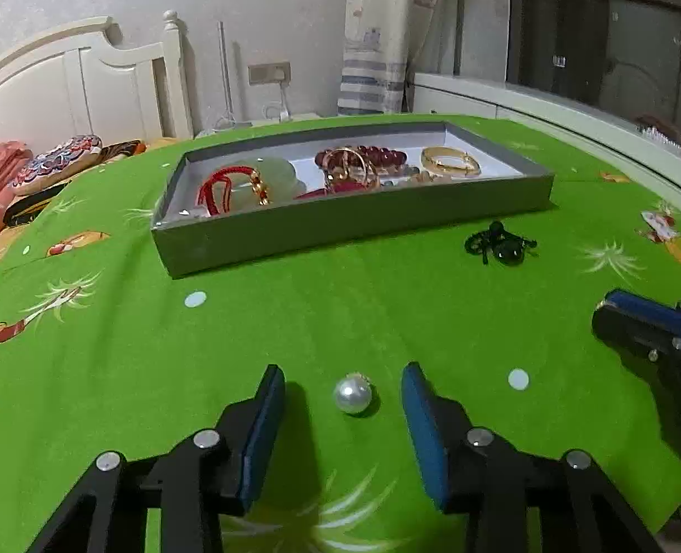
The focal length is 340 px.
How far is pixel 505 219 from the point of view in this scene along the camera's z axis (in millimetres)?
232

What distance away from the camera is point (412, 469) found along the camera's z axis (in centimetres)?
10.0

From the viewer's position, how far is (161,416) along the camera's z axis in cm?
11.6

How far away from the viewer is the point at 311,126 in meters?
0.473

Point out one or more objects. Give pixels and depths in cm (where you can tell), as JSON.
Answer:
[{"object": "red cord bracelet", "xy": [224, 190]}, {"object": "green bedspread", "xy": [133, 346], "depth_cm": 14.4}]

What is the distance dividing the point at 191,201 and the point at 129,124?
127.1 centimetres

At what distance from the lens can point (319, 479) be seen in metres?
0.098

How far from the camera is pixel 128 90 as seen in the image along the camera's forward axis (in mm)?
1038

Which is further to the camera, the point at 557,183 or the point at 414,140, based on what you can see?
the point at 414,140

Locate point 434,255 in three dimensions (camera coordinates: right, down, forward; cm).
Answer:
(5.5, -1.2, 19.7)

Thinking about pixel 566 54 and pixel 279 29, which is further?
pixel 279 29

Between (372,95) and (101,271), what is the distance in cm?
109.3

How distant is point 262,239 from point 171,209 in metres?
0.083

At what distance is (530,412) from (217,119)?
148.2 centimetres

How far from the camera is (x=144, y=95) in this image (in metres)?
1.076

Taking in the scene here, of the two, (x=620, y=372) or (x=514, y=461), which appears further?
(x=620, y=372)

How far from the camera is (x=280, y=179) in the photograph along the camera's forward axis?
245 millimetres

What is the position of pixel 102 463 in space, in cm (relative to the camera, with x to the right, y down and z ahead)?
(-5.8, 4.5, 5.9)
